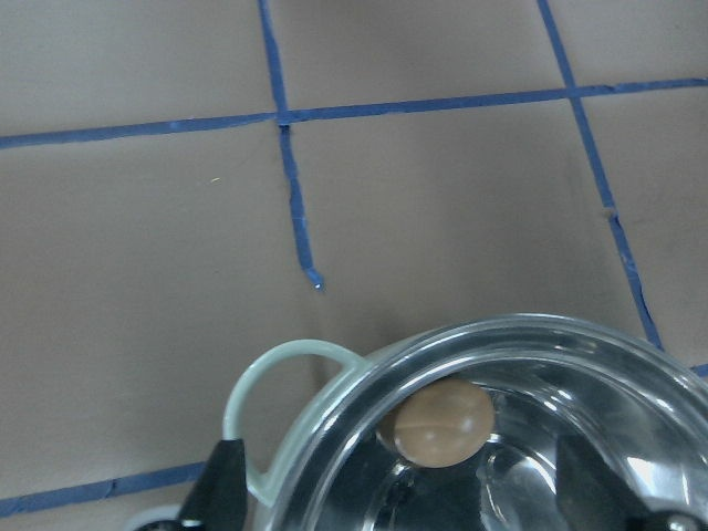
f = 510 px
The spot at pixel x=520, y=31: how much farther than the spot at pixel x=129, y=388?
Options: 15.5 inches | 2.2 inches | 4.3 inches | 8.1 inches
4.3 inches
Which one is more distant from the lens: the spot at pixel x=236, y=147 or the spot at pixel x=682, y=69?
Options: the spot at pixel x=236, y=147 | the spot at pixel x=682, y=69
the spot at pixel x=682, y=69
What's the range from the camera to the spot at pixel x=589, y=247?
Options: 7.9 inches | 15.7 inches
15.7 inches
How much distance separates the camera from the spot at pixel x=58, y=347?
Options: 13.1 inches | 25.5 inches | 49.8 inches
13.1 inches
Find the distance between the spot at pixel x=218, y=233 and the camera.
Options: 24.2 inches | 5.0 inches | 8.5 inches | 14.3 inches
14.3 inches
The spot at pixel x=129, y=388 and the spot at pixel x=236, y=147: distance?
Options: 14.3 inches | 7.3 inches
7.3 inches
